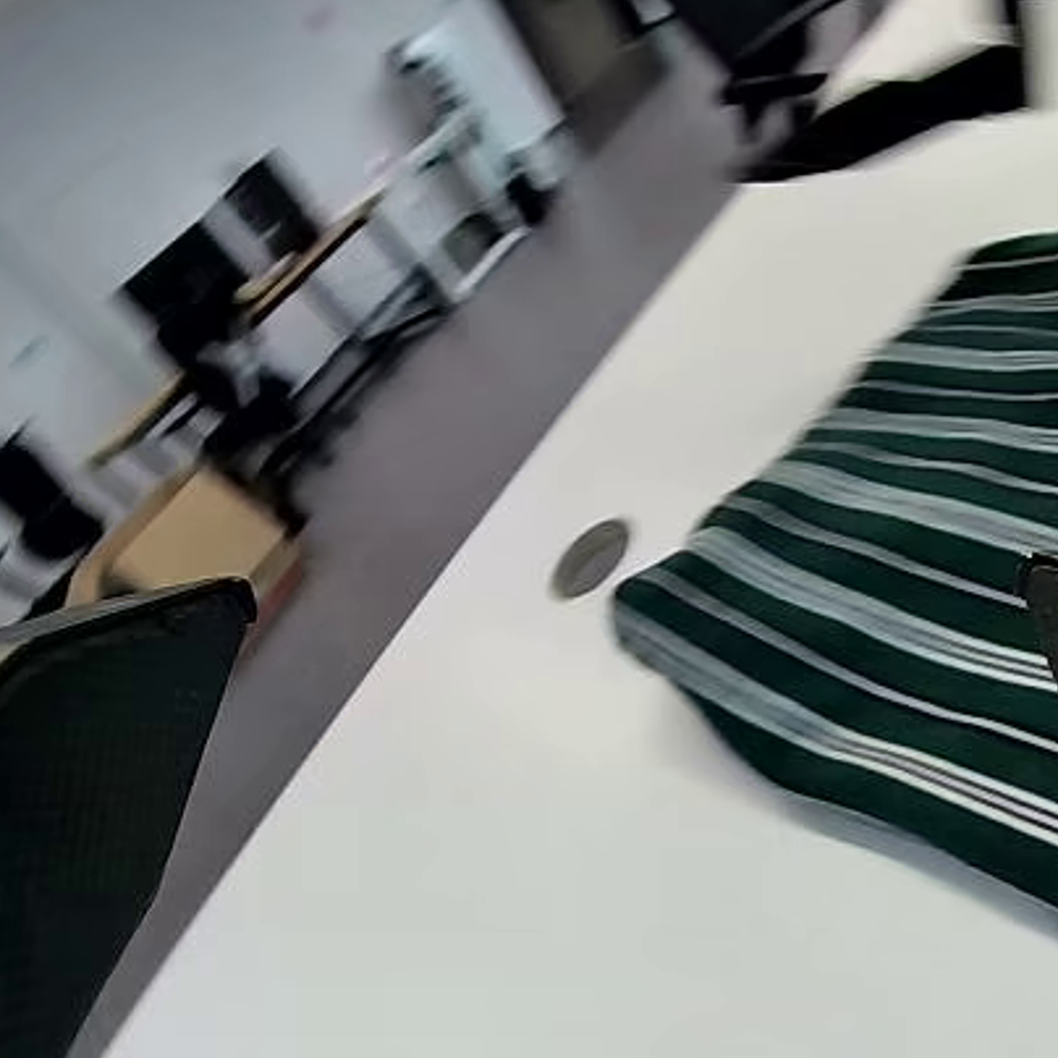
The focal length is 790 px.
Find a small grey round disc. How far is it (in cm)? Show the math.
Location: (590, 559)
Edges: (555, 597), (631, 521)
Apparent size = √((631 - 555)² + (597 - 521)²) = 107 px
Actual size ≈ 5.7 cm
Distance = focal length × actual size / apparent size = 790 × 5.7 / 107 = 42.1 cm
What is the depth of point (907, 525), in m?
0.304
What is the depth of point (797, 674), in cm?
28.6
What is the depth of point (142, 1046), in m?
0.368
